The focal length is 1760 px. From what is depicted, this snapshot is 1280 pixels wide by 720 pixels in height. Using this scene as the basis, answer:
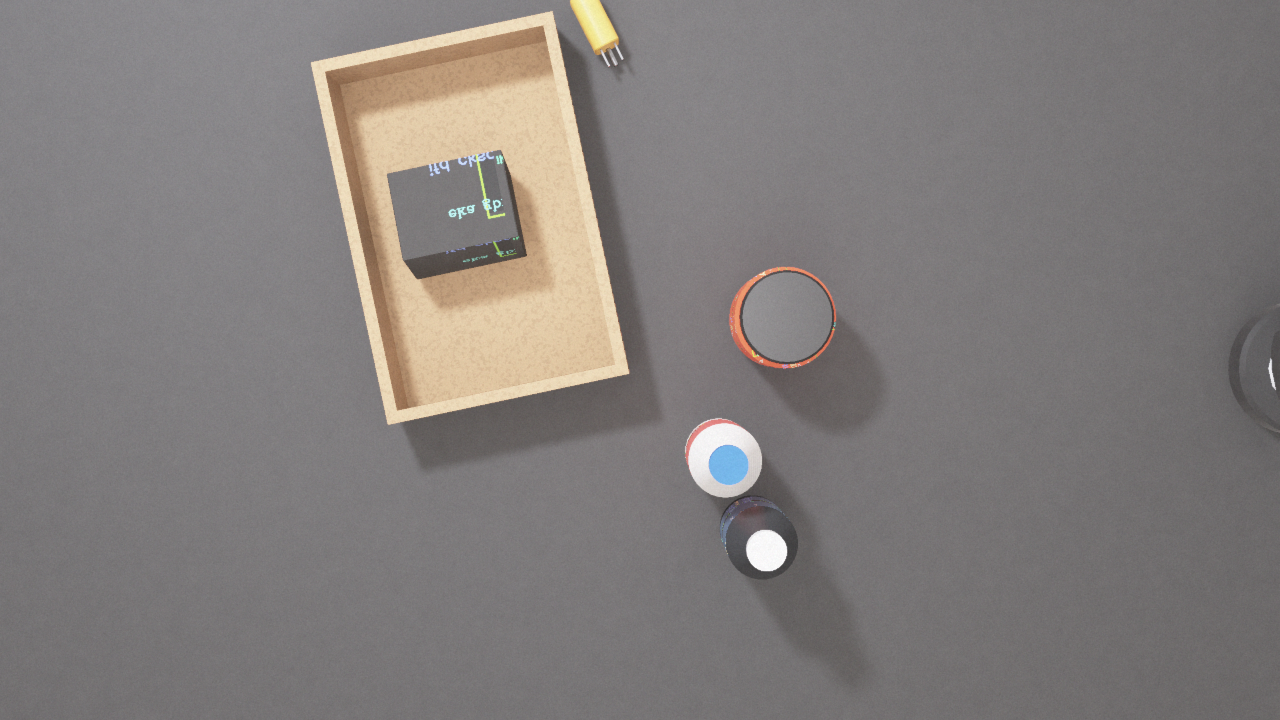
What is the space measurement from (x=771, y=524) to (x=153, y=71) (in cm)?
65.2

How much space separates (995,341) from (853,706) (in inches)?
13.16

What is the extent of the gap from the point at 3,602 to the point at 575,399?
1.700 ft

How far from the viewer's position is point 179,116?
4.931 ft

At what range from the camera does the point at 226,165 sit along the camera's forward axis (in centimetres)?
150.3

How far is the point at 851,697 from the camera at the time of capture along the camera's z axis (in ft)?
4.94

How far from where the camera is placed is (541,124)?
4.921 feet

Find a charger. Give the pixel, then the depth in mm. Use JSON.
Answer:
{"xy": [597, 28], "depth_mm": 1467}

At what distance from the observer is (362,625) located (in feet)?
4.94

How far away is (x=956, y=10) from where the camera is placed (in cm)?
150.2

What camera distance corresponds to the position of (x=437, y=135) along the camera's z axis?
59.06 inches

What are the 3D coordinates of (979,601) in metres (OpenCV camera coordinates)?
(0.290, 0.206, 1.505)

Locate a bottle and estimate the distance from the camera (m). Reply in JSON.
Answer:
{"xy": [758, 537], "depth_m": 1.332}

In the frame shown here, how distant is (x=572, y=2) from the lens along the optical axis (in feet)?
4.83

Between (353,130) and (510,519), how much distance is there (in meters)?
0.36

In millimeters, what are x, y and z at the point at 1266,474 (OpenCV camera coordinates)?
(535, 98, 1505)
